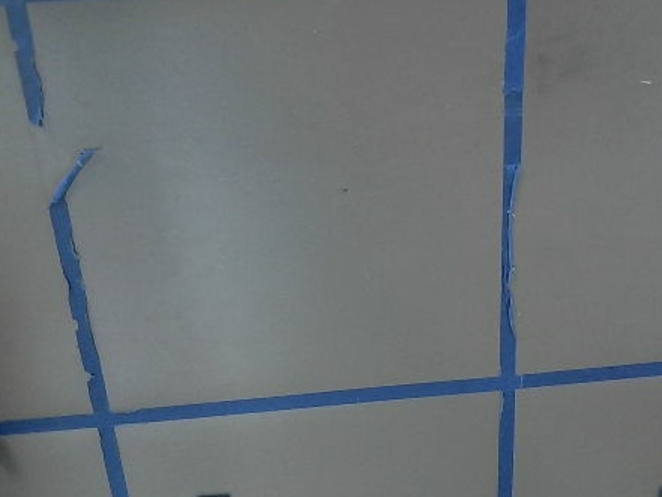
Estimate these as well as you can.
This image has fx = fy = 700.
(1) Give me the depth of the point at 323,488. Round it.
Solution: 44 cm
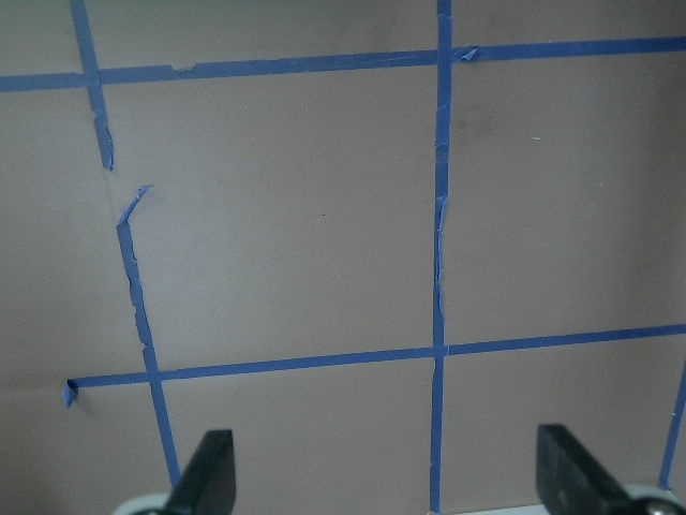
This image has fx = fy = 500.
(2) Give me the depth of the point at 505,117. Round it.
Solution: 37 cm
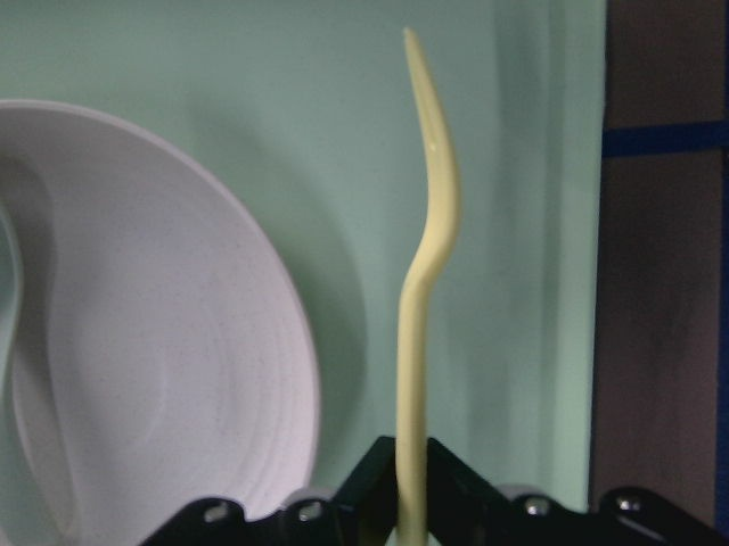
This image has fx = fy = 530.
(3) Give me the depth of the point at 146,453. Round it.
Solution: 20 cm
